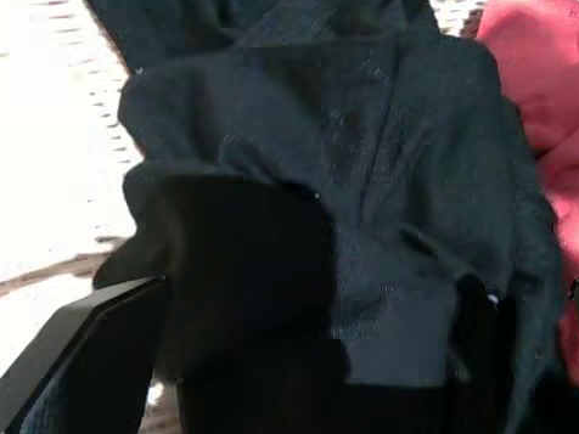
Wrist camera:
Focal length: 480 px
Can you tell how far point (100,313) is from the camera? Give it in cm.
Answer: 8.5
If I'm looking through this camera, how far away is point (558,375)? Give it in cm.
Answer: 17.0
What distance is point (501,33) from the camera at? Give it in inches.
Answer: 8.6
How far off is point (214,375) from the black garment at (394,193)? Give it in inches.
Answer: 3.3
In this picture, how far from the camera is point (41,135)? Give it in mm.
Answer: 174
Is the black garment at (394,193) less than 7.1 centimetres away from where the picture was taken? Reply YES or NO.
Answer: NO
